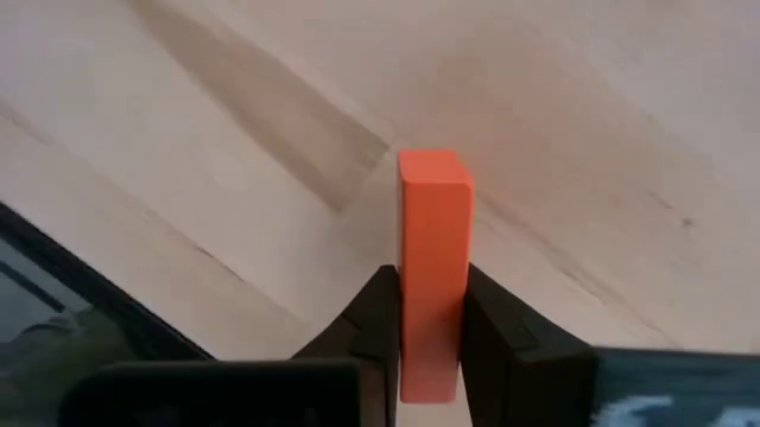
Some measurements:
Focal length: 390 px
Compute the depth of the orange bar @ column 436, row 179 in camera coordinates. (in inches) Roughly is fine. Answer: 3 inches.
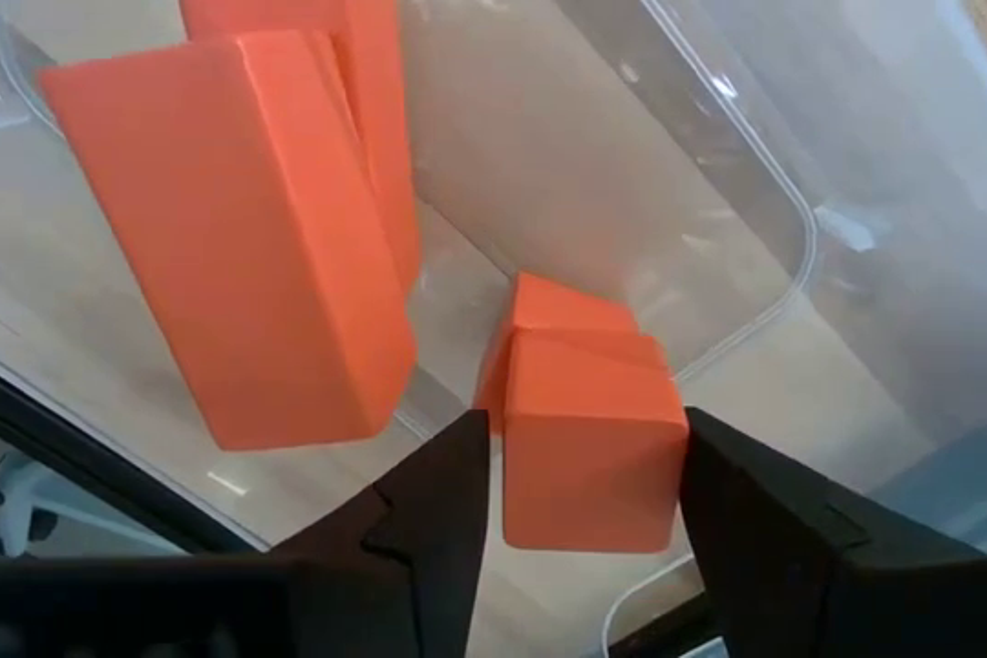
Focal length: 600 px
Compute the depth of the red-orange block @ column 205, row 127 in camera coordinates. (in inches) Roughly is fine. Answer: 3 inches.
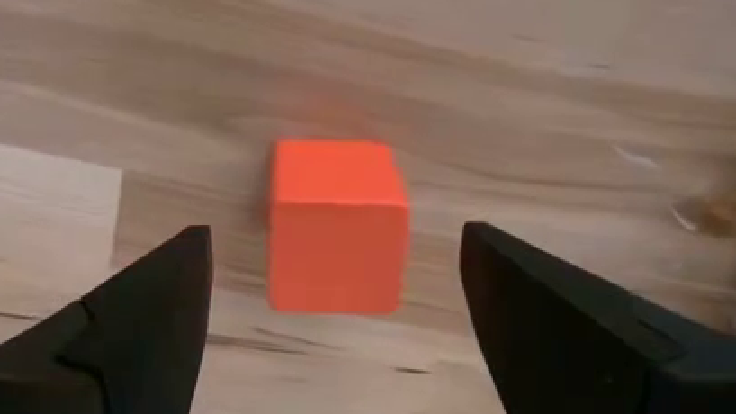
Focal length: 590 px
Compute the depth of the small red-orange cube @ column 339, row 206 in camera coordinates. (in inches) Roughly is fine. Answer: 5 inches.
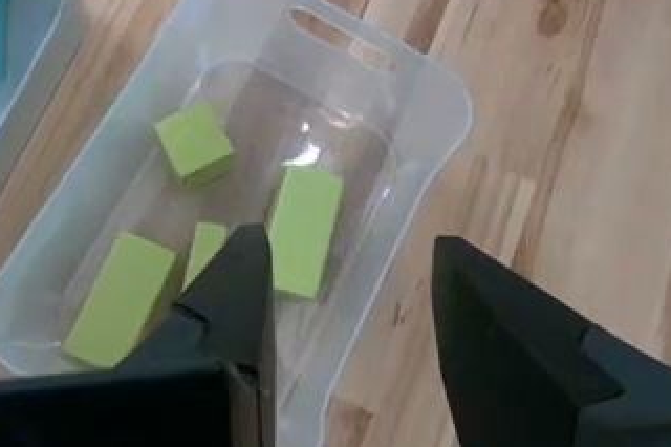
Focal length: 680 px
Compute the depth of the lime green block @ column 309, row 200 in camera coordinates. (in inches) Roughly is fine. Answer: 13 inches.
